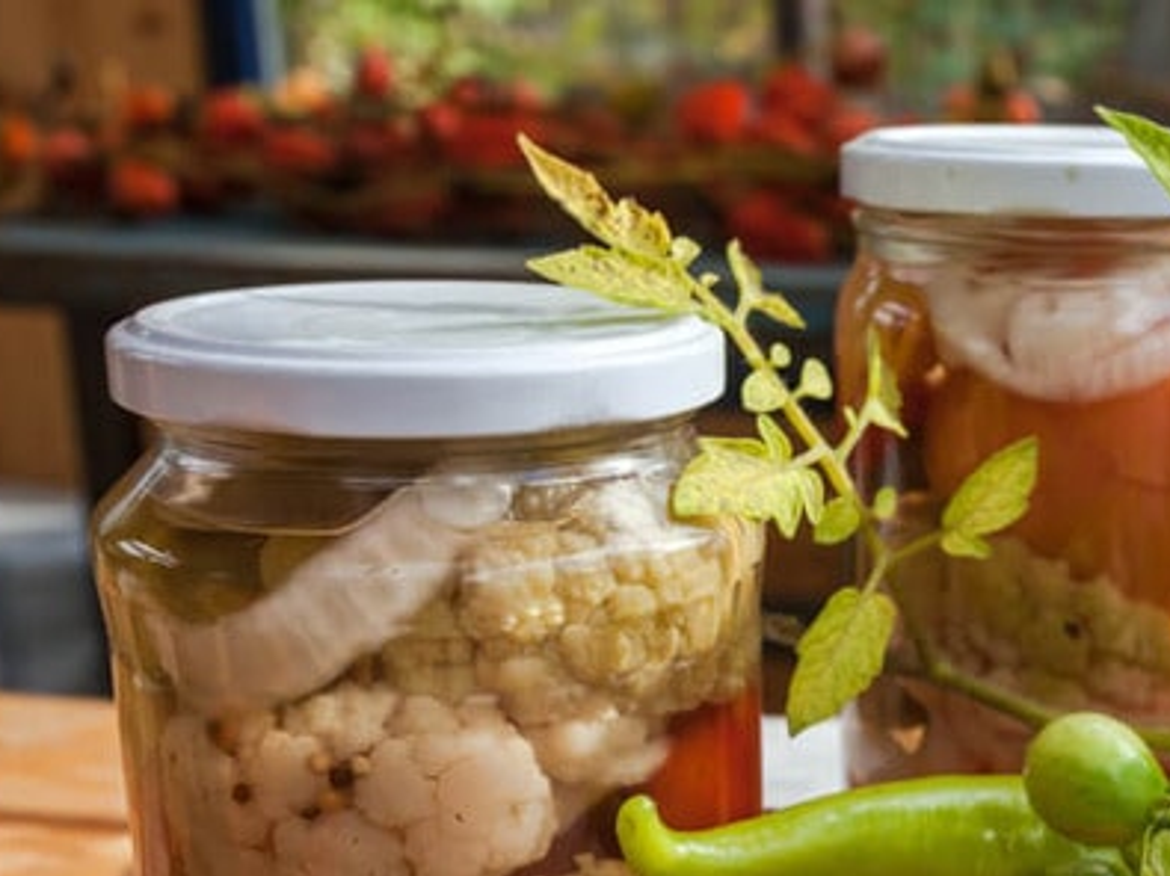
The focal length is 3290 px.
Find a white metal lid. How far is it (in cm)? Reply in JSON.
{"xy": [407, 359], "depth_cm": 44.2}
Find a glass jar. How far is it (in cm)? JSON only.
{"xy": [433, 753], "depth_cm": 45.1}
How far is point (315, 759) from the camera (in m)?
0.453
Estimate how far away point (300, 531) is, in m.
0.453
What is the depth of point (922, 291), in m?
0.540
